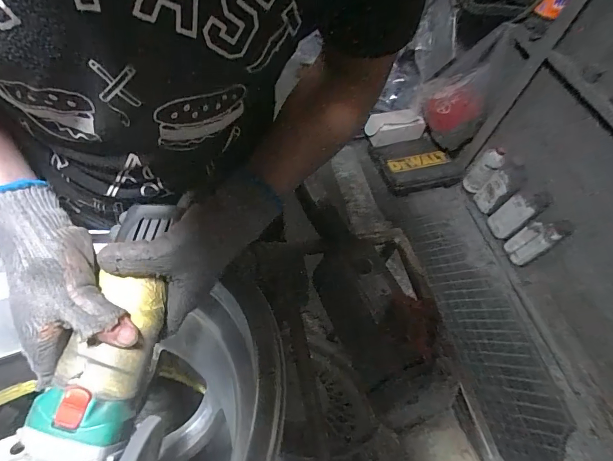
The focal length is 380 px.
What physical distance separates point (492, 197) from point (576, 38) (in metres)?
0.525

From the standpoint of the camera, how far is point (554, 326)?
1.308 meters

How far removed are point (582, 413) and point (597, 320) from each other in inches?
10.85

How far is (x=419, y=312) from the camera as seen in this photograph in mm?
406

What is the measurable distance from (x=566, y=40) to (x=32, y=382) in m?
1.428

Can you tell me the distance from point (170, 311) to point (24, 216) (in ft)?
0.469

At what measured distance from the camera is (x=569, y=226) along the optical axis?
47.43 inches

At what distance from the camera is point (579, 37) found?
3.411ft

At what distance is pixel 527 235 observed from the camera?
4.301 ft

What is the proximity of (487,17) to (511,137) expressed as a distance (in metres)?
0.384

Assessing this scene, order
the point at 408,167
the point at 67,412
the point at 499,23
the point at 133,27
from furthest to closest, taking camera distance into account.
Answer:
the point at 408,167, the point at 499,23, the point at 67,412, the point at 133,27

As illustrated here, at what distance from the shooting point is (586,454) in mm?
1159

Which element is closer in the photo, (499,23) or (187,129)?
(187,129)

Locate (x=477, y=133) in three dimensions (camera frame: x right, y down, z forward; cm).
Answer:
(61.0, -35.4, 140.7)

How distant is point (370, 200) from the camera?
150.1 cm

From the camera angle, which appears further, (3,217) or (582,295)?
(582,295)

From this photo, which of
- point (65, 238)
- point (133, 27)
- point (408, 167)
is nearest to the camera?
point (133, 27)

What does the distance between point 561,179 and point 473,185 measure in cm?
31.2

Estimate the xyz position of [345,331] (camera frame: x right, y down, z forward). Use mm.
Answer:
(44, 119, 455)

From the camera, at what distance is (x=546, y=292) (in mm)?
1340

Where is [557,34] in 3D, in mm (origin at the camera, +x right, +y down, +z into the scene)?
(688, -544, 1087)

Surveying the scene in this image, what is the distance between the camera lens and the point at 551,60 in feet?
3.701

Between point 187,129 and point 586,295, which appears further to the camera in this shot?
point 586,295
